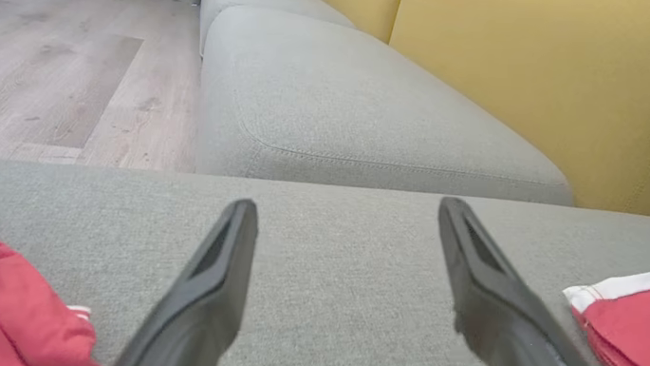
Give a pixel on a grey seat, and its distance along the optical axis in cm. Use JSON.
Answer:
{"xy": [345, 118], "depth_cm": 65.4}

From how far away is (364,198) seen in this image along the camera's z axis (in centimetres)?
40.2

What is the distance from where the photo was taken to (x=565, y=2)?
34.13 inches

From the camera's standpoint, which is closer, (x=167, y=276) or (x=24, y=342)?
(x=24, y=342)

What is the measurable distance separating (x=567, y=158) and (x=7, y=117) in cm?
128.5

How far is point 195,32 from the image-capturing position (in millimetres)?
2456

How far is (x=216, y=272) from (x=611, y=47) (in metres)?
0.864

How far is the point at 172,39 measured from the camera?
7.349ft

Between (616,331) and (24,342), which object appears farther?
(616,331)

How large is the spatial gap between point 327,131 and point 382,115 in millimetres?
116

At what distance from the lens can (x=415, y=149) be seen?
2.122ft

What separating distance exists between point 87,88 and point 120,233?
4.481ft

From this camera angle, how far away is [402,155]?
0.632m

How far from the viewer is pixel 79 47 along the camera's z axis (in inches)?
70.75

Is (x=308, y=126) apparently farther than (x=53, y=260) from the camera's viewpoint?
Yes

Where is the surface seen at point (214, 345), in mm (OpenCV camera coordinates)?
(-18, 27, 77)

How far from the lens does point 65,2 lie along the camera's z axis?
243.3 centimetres

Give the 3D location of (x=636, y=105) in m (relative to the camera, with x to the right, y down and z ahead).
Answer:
(0.482, -0.119, 0.690)
